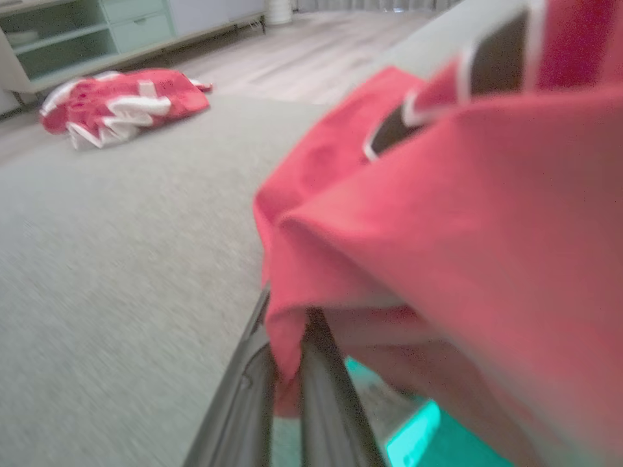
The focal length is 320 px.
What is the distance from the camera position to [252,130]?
30.0 cm

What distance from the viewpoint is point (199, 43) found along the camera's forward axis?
263.4 centimetres

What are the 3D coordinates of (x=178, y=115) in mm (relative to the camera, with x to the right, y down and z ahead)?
(-141, -125, 337)

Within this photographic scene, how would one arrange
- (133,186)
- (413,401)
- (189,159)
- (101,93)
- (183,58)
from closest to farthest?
(413,401) < (133,186) < (189,159) < (101,93) < (183,58)

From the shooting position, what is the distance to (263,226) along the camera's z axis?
0.149 meters

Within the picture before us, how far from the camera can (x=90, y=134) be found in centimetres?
30.6

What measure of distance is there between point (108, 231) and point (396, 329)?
19.1 centimetres

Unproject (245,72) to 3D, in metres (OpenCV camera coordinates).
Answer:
(-0.391, -0.950, 1.933)

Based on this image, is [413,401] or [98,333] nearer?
[413,401]

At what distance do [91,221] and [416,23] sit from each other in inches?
121.87

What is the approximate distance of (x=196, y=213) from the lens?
0.200m

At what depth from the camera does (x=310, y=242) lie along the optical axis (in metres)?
0.074

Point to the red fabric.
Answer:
(451, 227)

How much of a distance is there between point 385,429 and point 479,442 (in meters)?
0.028

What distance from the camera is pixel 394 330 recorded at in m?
0.084

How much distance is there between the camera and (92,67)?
5.745ft

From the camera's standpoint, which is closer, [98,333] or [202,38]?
[98,333]

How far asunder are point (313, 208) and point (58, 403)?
0.135 meters
